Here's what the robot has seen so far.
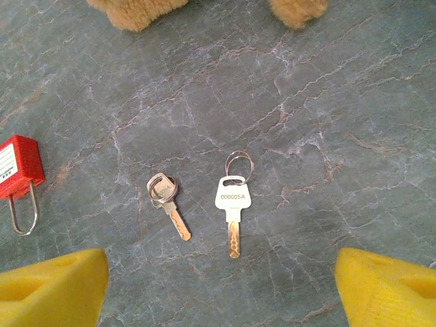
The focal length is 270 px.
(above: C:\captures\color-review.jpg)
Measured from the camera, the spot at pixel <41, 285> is 6.8 cm away.
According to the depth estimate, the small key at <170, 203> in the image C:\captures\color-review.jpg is 19.1 cm from the camera.
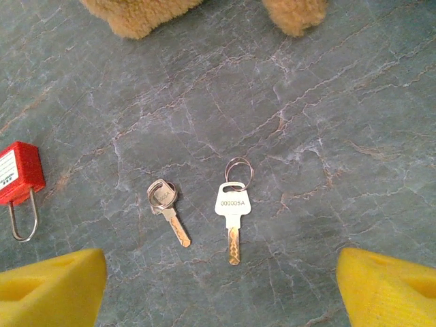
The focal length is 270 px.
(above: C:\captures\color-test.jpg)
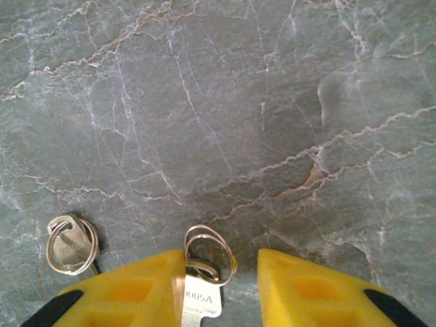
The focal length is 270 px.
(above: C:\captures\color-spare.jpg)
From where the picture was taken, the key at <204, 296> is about 10.0 cm away.
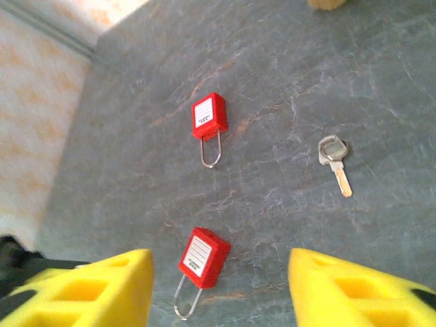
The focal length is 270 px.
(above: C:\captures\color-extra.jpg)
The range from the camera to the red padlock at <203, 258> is 25.1 cm.
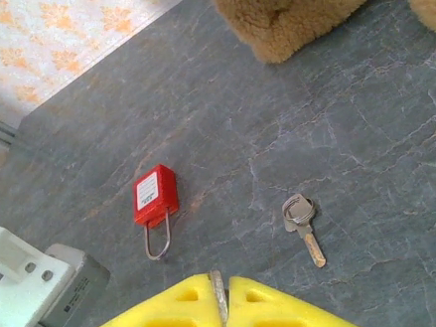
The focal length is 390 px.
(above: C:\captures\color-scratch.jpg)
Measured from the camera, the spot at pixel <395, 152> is 23.5 cm away.
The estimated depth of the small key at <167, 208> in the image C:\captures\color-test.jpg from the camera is 19.1 cm.
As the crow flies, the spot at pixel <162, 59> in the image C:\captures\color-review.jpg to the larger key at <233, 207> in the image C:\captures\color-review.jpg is 13.9 cm.
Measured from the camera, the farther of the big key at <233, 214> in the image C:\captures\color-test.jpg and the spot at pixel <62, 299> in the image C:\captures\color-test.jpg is the big key at <233, 214> in the image C:\captures\color-test.jpg.
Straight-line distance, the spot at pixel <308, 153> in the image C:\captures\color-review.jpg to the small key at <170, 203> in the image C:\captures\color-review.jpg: 10.1 cm.
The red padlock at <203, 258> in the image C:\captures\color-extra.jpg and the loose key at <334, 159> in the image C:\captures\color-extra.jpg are 14.8 cm apart.
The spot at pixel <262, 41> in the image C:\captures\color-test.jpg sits 20.0 cm from the camera.
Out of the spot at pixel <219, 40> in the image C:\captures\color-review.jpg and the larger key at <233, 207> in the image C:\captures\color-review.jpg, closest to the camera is the larger key at <233, 207> in the image C:\captures\color-review.jpg.
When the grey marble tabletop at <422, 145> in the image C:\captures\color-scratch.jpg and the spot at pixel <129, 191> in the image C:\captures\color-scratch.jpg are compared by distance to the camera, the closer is the grey marble tabletop at <422, 145> in the image C:\captures\color-scratch.jpg.
